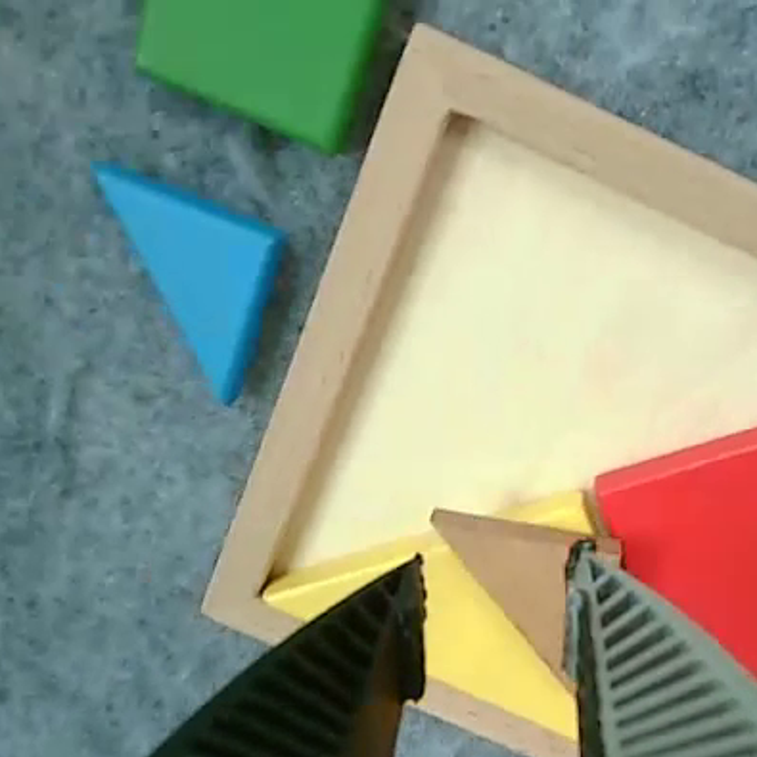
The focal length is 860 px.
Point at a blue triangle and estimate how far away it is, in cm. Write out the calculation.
Location: (211, 257)
Edges: (156, 287), (264, 226)
Span in pixels = sqrt((264 - 156)**2 + (287 - 226)**2) = 124 px
Real span ~ 2.3 cm
Depth = focal length * real span / span in pixels = 860 * 2.3 / 124 = 16.0 cm
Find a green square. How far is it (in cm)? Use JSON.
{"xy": [284, 62], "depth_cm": 13.9}
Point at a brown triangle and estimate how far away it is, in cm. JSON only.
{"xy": [518, 560], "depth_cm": 16.1}
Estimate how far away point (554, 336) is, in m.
0.158
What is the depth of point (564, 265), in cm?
15.3
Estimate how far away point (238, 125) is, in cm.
15.3
